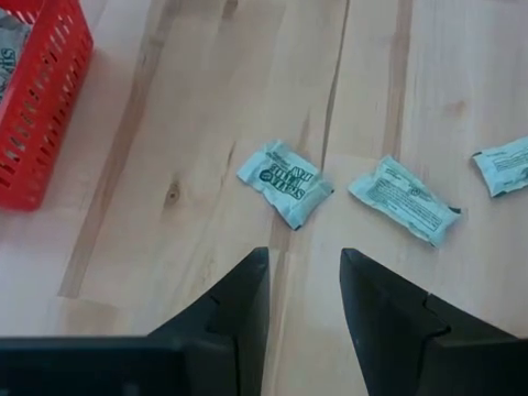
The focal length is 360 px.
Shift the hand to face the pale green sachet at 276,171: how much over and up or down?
left by 0.9 centimeters and up by 0.1 centimeters
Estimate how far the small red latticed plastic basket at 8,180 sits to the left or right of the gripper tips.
left by 14.4 centimeters
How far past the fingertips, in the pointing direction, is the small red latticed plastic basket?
7.3 centimeters
